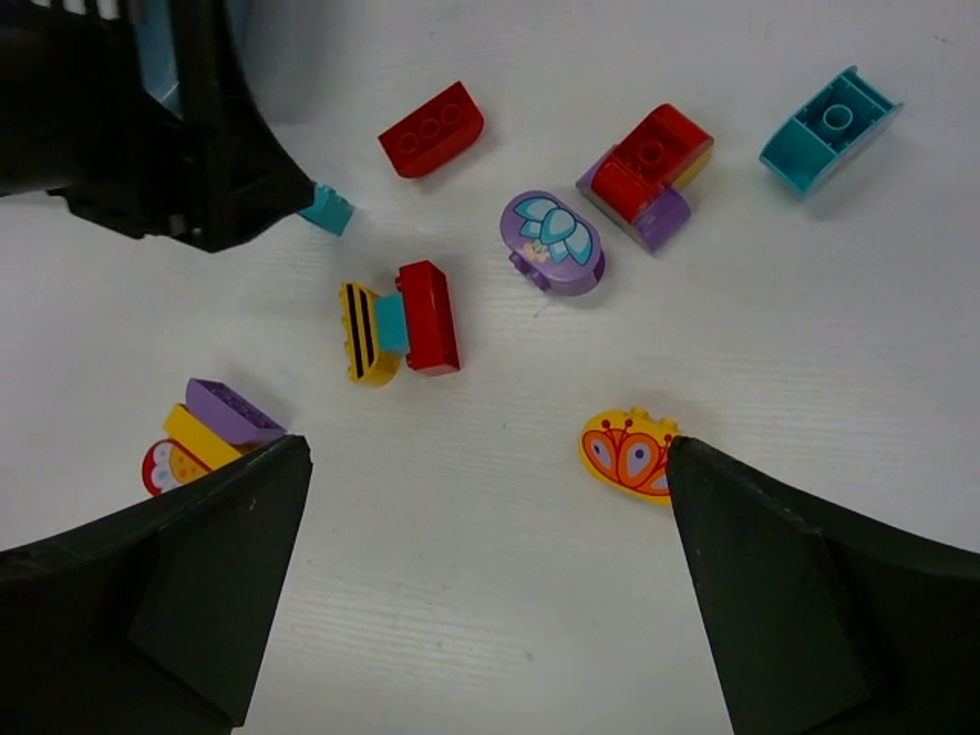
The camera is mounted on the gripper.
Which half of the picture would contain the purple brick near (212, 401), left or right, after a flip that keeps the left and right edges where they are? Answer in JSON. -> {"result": "left"}
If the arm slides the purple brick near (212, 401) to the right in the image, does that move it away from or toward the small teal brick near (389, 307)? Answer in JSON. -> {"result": "toward"}
